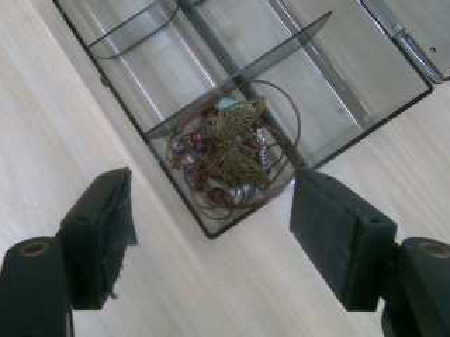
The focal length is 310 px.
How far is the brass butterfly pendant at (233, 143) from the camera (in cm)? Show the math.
True size ~ 4.3 cm
Edges: (232, 105), (235, 184)
Apparent size = sqrt((235 - 232)**2 + (184 - 105)**2) = 79 px
Depth = focal length * true size / apparent size = 310 * 4.3 / 79 = 16.9 cm
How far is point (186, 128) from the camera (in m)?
0.17
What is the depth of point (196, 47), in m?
0.19
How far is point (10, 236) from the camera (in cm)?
18.8
